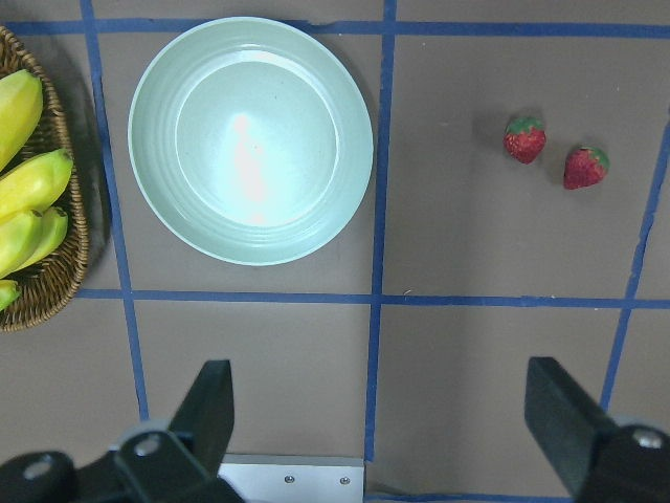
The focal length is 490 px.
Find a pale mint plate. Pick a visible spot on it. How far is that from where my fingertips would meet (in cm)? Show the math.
Where the fingertips would meet: pixel (378, 369), depth ≈ 15.9 cm
Pale mint plate: pixel (249, 131), depth ≈ 41.0 cm
Forward = object depth − fingertip depth = 41.0 − 15.9 = 25.1 cm
Right of the fingertips ≈ -8.9 cm
Down from the fingertips ≈ -13.8 cm
Distance = √(forward² + right² + down²) = √(25.1² + (-8.9)² + (-13.8)²) = 30.0 cm
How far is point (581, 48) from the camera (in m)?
0.39
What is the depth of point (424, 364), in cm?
49.3
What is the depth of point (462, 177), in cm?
42.6
